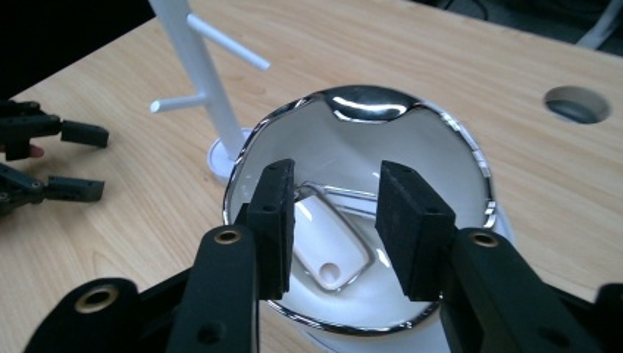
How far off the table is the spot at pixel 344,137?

7.2 cm

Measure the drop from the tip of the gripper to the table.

12.8 cm

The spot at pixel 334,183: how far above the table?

4.8 cm

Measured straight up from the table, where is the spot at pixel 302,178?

5.5 cm

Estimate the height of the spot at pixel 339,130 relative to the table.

7.9 cm

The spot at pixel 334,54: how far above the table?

0.0 cm

